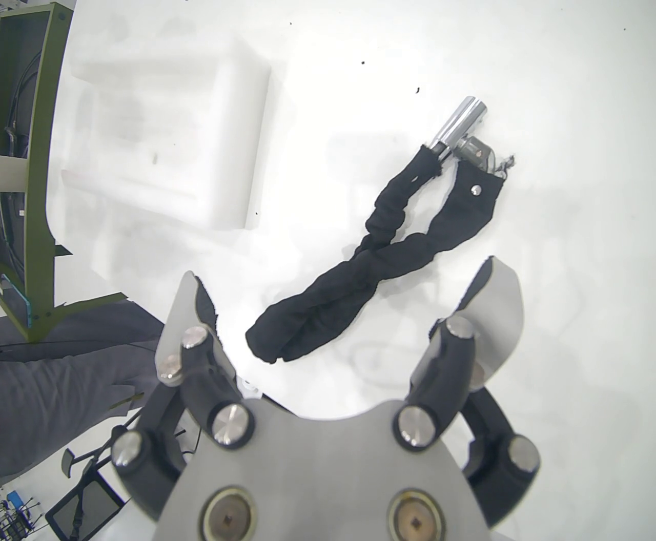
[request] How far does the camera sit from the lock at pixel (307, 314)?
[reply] 21.0 cm.
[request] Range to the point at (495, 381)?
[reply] 19.6 cm.
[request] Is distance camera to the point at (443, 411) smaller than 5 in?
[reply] Yes.
